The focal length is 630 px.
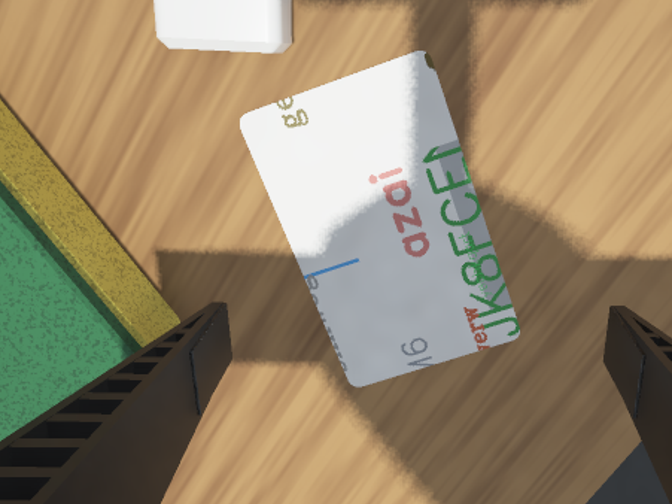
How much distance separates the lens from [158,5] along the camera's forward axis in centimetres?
15.2

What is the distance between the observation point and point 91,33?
0.17m

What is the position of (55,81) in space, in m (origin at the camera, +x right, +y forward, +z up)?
(-0.072, 0.178, 0.045)

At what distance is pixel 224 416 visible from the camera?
20.2cm

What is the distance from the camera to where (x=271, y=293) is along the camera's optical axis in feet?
0.61

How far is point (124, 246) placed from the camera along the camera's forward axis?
190 millimetres

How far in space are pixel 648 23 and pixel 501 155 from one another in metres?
0.05

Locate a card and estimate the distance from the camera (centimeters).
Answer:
[383,219], 17.5 centimeters

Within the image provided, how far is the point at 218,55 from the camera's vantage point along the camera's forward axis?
0.17 meters

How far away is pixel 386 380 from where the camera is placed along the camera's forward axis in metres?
0.19

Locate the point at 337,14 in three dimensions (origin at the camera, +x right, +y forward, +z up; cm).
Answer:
(0.1, 16.2, 6.0)

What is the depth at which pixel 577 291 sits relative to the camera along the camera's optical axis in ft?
0.57
